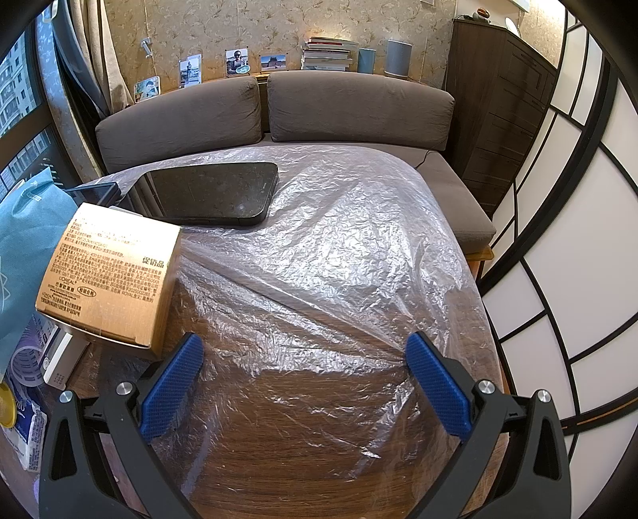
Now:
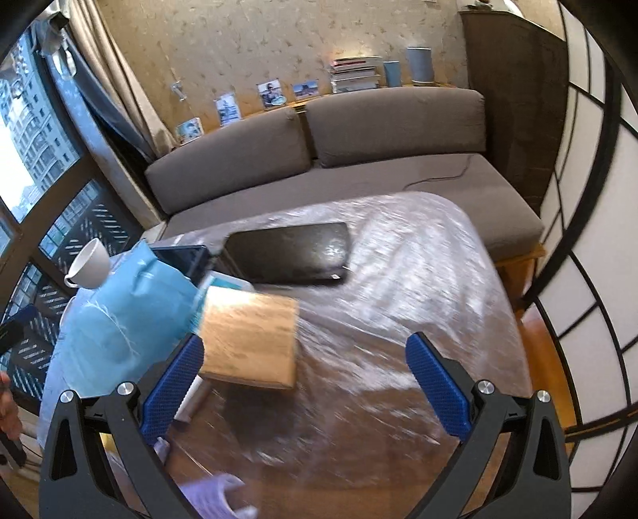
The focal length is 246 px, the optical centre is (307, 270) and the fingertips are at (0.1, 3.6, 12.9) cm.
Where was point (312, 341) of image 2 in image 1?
[205, 294]
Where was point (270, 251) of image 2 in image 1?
[180, 188]
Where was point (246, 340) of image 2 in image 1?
[101, 272]
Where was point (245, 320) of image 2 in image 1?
[105, 244]
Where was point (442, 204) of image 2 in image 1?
[394, 162]
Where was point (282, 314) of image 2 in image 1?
[158, 243]
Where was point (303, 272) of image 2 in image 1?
[210, 210]
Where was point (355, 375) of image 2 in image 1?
[259, 349]
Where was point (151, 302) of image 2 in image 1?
[31, 227]
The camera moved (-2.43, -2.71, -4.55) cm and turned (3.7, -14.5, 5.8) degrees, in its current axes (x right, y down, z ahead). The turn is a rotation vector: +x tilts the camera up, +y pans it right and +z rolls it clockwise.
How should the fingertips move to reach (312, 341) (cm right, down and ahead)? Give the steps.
Match in image 1: (205, 294)
Lens distortion: too large to triangulate
Estimated depth ≈ 18.0 cm
Right of the camera = (x - centre x) × depth / focal length = (312 - 307) × 18.0 / 246 = 0.4 cm
Down from the camera = (y - centre y) × depth / focal length = (341 - 270) × 18.0 / 246 = 5.2 cm
From the fingertips = (right, down, depth) - fingertips = (0.4, 5.2, 18.0) - (0.1, 3.6, 12.9) = (0.3, 1.6, 5.1) cm
Between the fingers? no
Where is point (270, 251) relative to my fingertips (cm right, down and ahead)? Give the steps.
Match in image 1: (180, 188)
Lens distortion: too large to triangulate
Estimated depth ≈ 24.4 cm
Right of the camera = (x - centre x) × depth / focal length = (270 - 307) × 24.4 / 246 = -3.7 cm
Down from the camera = (y - centre y) × depth / focal length = (251 - 270) × 24.4 / 246 = -1.9 cm
From the fingertips = (right, down, depth) - fingertips = (-3.7, -1.9, 24.4) - (0.1, 3.6, 12.9) = (-3.8, -5.5, 11.5) cm
Between the fingers? no
